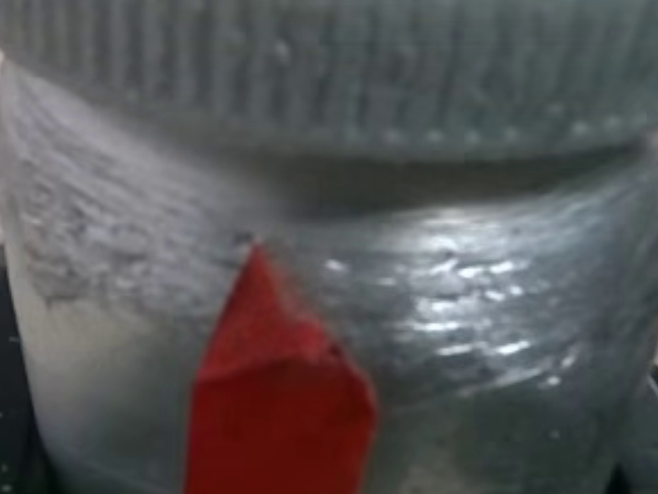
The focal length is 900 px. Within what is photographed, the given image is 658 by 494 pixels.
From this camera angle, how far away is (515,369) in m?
0.057

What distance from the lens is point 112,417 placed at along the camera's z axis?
56mm

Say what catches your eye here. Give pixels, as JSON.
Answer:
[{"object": "jar", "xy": [424, 326]}]

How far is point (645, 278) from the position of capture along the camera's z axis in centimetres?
6.1

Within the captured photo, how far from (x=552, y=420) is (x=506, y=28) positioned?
25 millimetres

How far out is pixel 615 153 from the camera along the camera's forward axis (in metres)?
0.058

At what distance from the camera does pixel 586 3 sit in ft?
0.163

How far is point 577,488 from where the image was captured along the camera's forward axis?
63mm

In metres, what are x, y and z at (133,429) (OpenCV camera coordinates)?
(-0.012, 0.011, 0.056)

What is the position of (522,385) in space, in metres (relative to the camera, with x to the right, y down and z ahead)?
(0.011, 0.008, 0.058)

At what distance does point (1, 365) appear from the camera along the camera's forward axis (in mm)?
64

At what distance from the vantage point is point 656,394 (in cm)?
7.6

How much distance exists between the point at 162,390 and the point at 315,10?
2.5 centimetres
